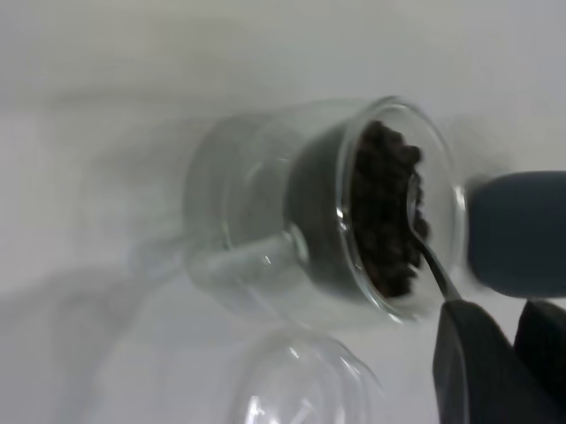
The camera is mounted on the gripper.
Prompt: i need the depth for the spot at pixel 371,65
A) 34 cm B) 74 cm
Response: A

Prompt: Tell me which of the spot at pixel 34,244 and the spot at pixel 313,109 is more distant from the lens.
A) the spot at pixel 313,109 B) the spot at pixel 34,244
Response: A

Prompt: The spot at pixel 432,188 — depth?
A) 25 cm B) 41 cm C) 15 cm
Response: A

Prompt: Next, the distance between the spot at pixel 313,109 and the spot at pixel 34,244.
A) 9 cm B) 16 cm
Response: B

